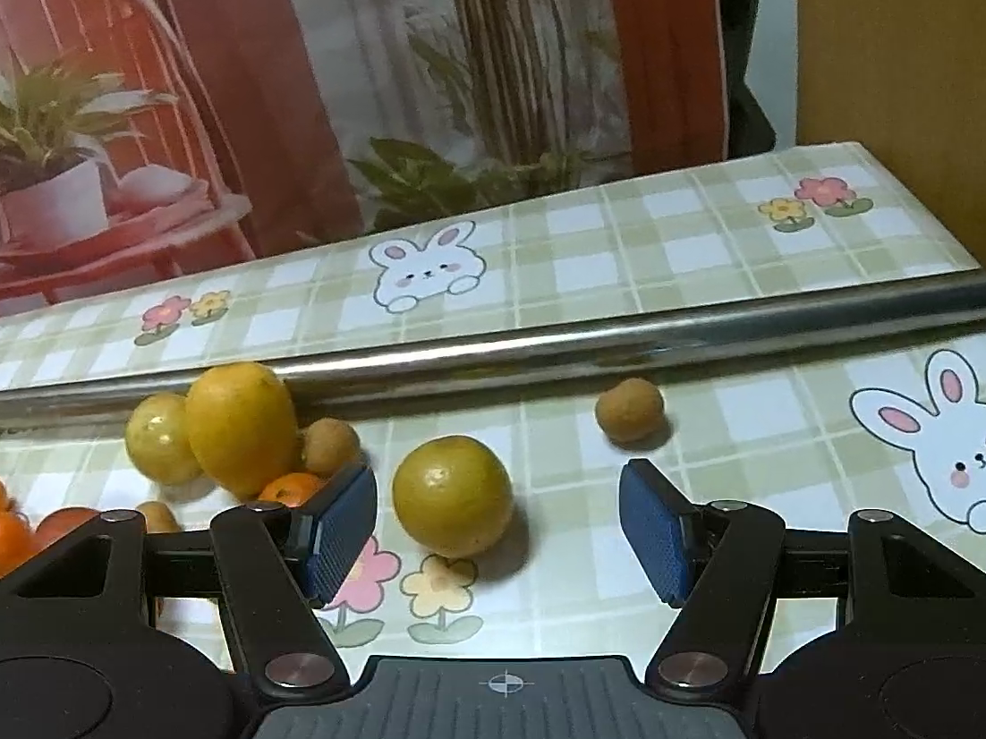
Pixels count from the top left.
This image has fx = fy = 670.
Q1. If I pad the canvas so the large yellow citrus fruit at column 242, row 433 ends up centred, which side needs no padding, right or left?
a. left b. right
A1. b.

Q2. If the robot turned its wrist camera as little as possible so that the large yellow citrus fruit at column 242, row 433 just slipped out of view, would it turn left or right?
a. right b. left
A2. a.

